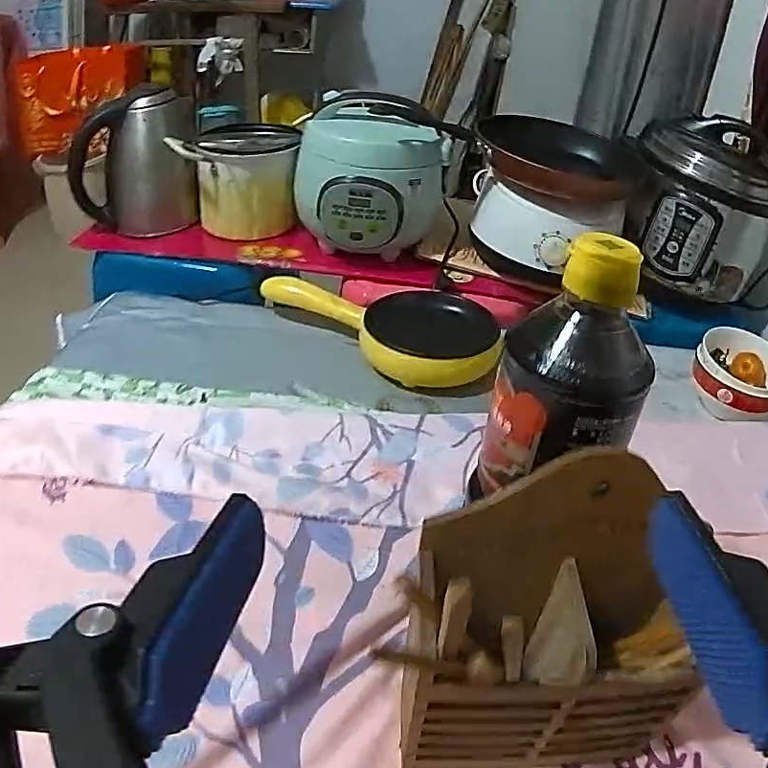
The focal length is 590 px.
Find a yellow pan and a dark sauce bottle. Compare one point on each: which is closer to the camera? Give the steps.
Yellow pan: pixel (433, 341), depth ~ 61.3 cm
Dark sauce bottle: pixel (573, 385), depth ~ 25.7 cm
Comparison: 25.7 < 61.3
Answer: dark sauce bottle
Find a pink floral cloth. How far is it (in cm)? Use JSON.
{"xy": [73, 517], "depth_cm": 36.7}
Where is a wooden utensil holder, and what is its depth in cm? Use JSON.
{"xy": [534, 720], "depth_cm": 24.1}
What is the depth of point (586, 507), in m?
0.25
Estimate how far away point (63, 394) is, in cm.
47.8
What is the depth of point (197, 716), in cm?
26.4
